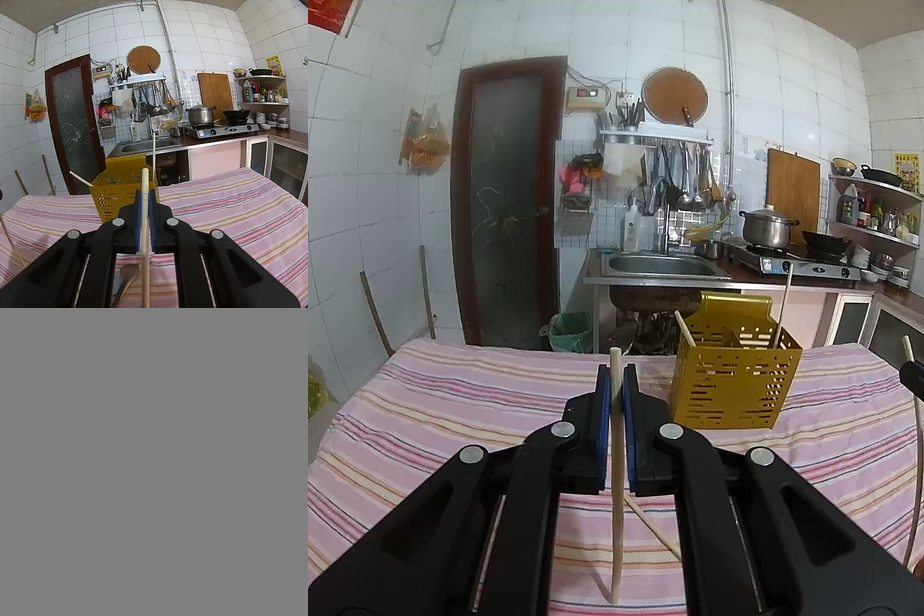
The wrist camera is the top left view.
what's the gap in depth from the spoon at [128, 273] to the yellow holder at [115, 199]
(Unit: metres) No need to be exact.
0.11 metres

Find the depth of the surface at [46, 122]. (Unit: metres) No need to be exact.
1.44 metres

How far back from the lens is the surface at [173, 277], in metres? No need to be exact.
0.18 metres

Let me check the distance from the yellow holder at [115, 199] to the spoon at [128, 273]. (Unit: metres) No need to be exact.
0.17 metres

Work out how far the surface at [216, 133] is from the camera's viewpoint. (Unit: metres) No need to be exact.
1.13 metres

